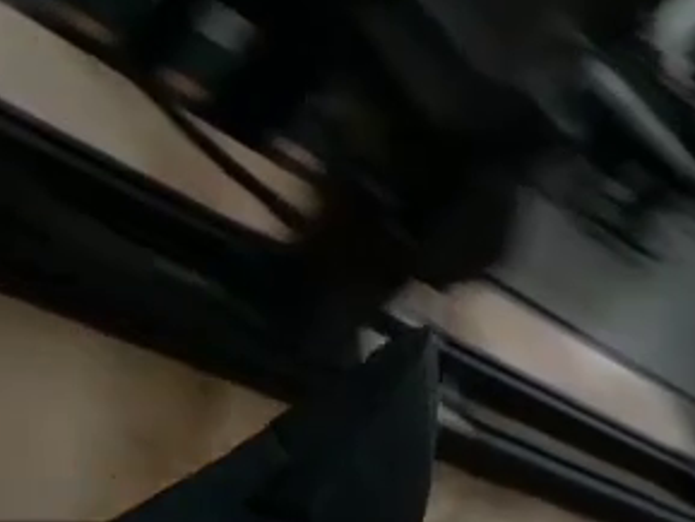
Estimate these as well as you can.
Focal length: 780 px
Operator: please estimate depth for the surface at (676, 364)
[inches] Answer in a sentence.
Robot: The surface at (676, 364) lies at roughly 133.6 in from the camera.
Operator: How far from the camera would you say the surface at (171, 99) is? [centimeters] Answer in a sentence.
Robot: The camera sees the surface at (171, 99) at a depth of 42.8 cm.
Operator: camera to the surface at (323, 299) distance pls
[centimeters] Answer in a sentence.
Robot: Looking through the camera, the surface at (323, 299) is about 31.6 cm away.
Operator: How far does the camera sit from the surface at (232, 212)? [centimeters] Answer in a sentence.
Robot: From the lens, the surface at (232, 212) is about 40.1 cm away.
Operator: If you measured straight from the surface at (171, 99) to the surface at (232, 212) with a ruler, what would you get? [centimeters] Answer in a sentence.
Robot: In the real scene, the surface at (171, 99) and the surface at (232, 212) are separated by 7.4 cm, point to point.
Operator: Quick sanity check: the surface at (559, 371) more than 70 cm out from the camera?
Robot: no
